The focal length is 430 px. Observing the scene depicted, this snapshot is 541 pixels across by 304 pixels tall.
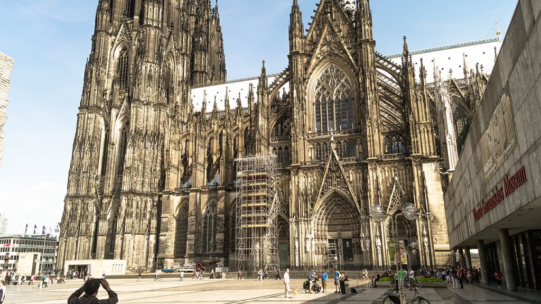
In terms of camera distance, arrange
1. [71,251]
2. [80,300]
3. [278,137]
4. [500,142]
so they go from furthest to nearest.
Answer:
[71,251]
[278,137]
[500,142]
[80,300]

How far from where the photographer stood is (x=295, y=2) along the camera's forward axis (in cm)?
4588

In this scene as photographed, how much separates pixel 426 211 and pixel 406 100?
10209mm

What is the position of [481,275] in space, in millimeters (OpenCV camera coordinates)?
(14559, 8513, 29750)

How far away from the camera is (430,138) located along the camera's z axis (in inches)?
1474

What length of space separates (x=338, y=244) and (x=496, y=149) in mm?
25661

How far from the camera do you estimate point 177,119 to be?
52969 mm

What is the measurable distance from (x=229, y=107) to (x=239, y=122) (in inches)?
83.5

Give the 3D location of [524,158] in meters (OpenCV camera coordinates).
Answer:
(7.28, 0.18, 12.30)

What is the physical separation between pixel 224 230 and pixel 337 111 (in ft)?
54.6

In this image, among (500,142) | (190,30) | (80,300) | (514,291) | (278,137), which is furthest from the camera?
(190,30)

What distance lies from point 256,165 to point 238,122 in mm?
8228

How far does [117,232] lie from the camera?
4975cm

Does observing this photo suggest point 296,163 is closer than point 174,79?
Yes

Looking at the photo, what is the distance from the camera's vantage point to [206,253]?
45.9 metres

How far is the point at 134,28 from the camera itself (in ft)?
192

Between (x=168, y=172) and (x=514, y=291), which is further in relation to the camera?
(x=168, y=172)

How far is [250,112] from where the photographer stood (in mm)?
45969

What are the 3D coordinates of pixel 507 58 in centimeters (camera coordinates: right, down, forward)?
(740, -290, 1341)

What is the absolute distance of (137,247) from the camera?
48.9m

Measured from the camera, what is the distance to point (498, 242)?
27.4 metres

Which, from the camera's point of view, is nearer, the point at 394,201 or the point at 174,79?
the point at 394,201

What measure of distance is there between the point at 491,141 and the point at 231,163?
33275 millimetres
